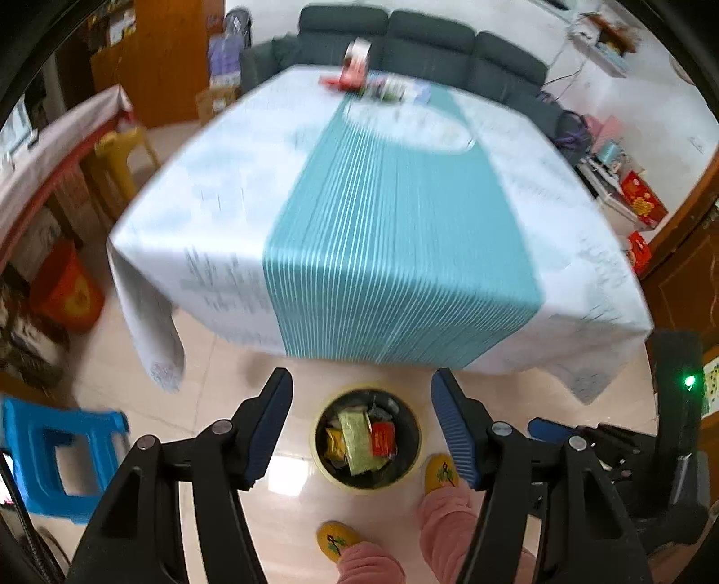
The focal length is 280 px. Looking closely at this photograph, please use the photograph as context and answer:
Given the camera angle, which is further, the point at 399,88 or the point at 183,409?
the point at 183,409

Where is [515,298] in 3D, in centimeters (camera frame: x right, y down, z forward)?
(12.7, -0.4, 19.9)

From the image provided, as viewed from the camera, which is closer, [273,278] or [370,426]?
[273,278]

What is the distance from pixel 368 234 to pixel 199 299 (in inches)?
6.89

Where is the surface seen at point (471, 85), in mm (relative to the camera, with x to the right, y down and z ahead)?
(756, -1469, 1307)

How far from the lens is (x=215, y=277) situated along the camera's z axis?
0.674 ft

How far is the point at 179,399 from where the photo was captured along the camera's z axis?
2.290 ft

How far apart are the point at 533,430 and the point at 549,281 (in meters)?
0.135

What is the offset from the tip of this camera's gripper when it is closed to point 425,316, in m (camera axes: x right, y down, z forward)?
(0.057, -0.024, 0.098)

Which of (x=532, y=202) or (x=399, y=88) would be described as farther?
(x=399, y=88)

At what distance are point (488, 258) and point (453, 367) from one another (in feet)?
0.565

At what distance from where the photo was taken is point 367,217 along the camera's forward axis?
8.67 inches

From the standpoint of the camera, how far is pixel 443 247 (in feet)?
0.699

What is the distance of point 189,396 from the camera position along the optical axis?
70.9 centimetres

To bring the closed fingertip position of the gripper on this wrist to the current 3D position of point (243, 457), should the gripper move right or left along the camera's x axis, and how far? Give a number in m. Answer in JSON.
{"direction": "left", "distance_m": 0.034}

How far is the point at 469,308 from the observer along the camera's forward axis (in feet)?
0.696

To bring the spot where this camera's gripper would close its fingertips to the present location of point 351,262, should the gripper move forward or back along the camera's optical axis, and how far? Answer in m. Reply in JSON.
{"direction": "forward", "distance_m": 0.063}

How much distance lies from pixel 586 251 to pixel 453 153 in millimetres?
213

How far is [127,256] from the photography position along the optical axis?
0.189 meters

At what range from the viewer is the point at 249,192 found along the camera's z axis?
22.3cm

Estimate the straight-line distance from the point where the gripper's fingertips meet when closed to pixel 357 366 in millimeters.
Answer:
720

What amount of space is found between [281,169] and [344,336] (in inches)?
7.16

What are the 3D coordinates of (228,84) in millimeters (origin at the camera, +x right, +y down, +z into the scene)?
(-921, -1565, 1334)

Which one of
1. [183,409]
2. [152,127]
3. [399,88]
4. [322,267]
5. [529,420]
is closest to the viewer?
[322,267]

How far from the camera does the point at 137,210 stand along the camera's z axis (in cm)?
20.2

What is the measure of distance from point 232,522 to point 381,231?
20.6 cm

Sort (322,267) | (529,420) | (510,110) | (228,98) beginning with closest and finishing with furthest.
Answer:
(322,267)
(510,110)
(529,420)
(228,98)
